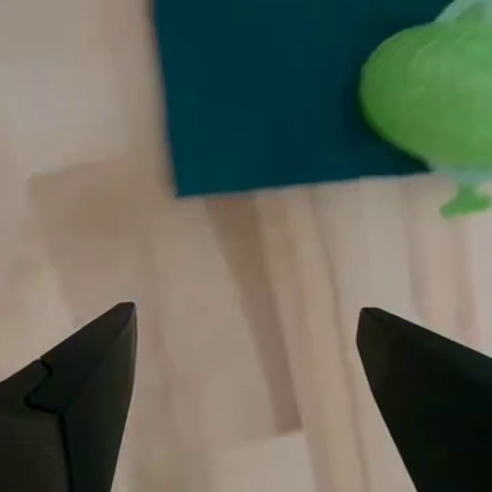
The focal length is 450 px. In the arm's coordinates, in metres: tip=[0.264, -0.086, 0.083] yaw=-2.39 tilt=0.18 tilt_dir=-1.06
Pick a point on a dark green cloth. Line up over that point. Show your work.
Dark green cloth: at (263, 56)
Where the gripper would land: (218, 253)
Gap right in the picture ≈ 0.016 m
Gap up in the picture ≈ 0.081 m
Picture right, in the arm's axes = (cos(yaw), sin(yaw)) = (cos(-2.39), sin(-2.39)) = (-0.731, -0.683)
Picture up, in the arm's axes = (-sin(yaw), cos(yaw)) = (0.683, -0.731)
Move = gap right × picture right + gap up × picture up = 0.016 × (-0.731, -0.683) + 0.081 × (0.683, -0.731) = (0.044, -0.070) m
New position = tip + move = (0.264, -0.086) + (0.044, -0.070) = (0.308, -0.156) m
Length of the move = √(0.044² + (-0.070)²) = 0.083 m
Already lined up (within 0.02 m)? 0.083 ≥ 0.02, so no
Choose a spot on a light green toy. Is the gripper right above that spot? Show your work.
Light green toy: at (466, 94)
Where the gripper would land: (218, 253)
Gap right in the picture ≈ 0.081 m
Gap up in the picture ≈ 0.062 m
Picture right, in the arm's axes = (cos(yaw), sin(yaw)) = (cos(-2.39), sin(-2.39)) = (-0.731, -0.683)
Picture up, in the arm's axes = (-sin(yaw), cos(yaw)) = (0.683, -0.731)
Move = gap right × picture right + gap up × picture up = 0.081 × (-0.731, -0.683) + 0.062 × (0.683, -0.731) = (-0.017, -0.101) m
New position = tip + move = (0.264, -0.086) + (-0.017, -0.101) = (0.247, -0.187) m
Length of the move = √((-0.017)² + (-0.101)²) = 0.102 m
Lined up (within 0.02 m)? 0.102 ≥ 0.02, so no
